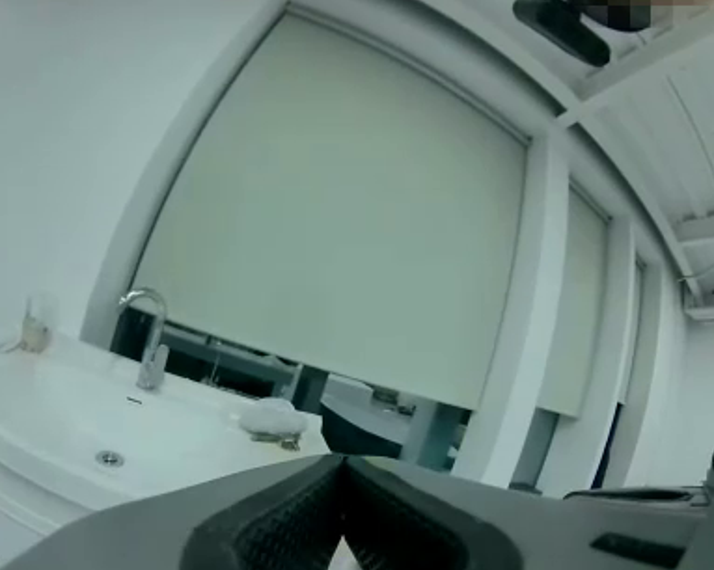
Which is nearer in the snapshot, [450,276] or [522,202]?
[450,276]

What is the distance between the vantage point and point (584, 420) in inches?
57.47

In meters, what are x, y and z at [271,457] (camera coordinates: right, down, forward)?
(-0.186, 0.375, 0.522)

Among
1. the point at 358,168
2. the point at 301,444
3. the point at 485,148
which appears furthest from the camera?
the point at 485,148

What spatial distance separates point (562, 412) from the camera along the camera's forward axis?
1.41 meters

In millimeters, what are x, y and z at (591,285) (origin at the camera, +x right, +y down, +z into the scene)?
(1603, -36, 1626)

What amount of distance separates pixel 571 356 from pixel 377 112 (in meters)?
1.74

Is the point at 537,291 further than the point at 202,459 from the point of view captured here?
Yes

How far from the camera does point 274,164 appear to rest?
1.00 metres

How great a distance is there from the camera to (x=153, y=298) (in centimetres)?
58.3

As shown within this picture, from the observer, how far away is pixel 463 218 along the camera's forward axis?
1.26 m

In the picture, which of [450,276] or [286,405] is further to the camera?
[450,276]

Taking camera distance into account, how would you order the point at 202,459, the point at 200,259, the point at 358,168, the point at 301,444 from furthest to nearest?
1. the point at 358,168
2. the point at 200,259
3. the point at 301,444
4. the point at 202,459

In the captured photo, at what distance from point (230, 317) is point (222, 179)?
50.1cm

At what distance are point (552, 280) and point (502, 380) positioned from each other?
555 millimetres

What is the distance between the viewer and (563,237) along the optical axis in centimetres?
131.2

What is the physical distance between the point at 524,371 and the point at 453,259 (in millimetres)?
592

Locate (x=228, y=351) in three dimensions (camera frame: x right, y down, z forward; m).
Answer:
(-0.698, 0.351, 1.394)

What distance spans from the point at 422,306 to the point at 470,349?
1.070 feet

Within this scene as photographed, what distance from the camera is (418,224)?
46.33 inches

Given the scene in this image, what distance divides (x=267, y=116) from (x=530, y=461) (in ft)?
8.17

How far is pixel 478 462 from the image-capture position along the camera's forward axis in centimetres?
104.7

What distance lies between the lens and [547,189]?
1.32 metres
